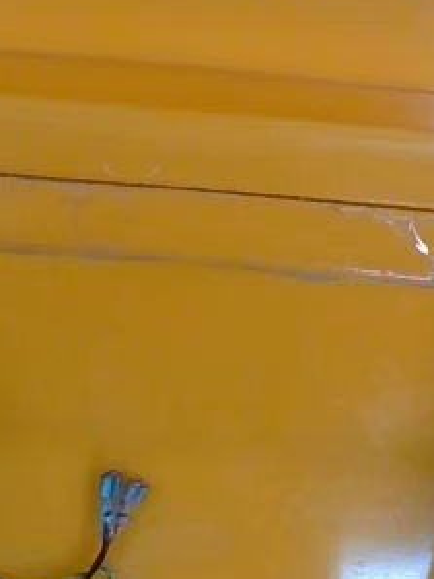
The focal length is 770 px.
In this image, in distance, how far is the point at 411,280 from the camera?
0.166 m

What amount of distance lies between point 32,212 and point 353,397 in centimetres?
13.1

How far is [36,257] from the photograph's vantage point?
222 mm

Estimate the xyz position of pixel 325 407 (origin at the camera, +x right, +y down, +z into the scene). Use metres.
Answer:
(0.034, 0.037, 0.245)

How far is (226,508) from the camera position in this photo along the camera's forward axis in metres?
0.254

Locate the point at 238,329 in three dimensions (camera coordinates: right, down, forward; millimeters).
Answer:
(6, 12, 234)

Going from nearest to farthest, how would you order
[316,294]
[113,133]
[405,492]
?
[113,133], [316,294], [405,492]

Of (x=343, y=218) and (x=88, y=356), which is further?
(x=88, y=356)

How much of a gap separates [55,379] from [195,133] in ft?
0.362

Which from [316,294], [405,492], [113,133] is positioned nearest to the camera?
[113,133]

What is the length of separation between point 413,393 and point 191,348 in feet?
0.236

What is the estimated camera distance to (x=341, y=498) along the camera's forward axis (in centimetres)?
25.6

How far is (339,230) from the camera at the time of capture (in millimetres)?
160

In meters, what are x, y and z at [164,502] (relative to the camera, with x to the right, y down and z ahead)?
(-0.017, 0.071, 0.251)

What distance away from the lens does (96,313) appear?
0.751 ft

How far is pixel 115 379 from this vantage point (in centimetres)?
23.6

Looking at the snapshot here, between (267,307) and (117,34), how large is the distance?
88mm

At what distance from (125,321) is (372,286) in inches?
2.92

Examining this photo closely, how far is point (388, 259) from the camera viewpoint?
0.163 m

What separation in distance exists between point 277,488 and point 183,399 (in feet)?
0.149

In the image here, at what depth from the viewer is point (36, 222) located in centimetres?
15.4

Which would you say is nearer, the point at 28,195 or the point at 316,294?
the point at 28,195

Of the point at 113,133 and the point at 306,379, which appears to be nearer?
the point at 113,133
